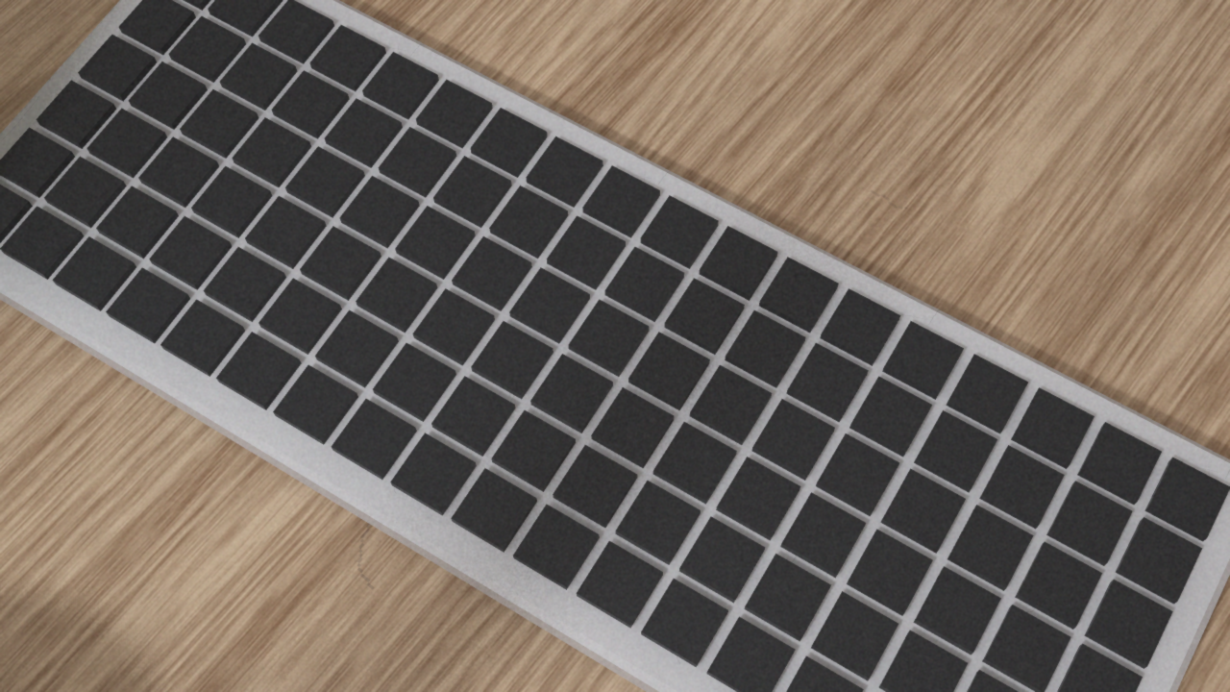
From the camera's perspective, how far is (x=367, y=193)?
1.391ft

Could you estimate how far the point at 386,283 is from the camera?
1.353 feet

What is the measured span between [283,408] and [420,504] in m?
0.045

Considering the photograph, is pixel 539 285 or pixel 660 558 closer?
pixel 660 558

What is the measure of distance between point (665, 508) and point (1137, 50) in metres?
0.213

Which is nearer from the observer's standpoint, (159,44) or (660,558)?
(660,558)

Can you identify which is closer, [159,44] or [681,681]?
[681,681]

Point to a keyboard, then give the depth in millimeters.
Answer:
(592,372), 401 millimeters

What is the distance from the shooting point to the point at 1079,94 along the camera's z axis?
0.455 m

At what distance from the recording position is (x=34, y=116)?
17.30 inches

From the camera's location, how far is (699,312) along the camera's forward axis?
40.8 centimetres

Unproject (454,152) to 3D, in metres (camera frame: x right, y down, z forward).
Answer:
(-0.046, -0.056, 0.429)

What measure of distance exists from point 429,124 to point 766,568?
161 millimetres

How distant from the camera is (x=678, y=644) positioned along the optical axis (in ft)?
1.217

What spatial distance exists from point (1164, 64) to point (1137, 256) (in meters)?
0.068

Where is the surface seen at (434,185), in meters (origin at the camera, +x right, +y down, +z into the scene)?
(-0.052, -0.046, 0.428)

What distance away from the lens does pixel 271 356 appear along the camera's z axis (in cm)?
40.4

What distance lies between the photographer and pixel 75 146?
0.435 m
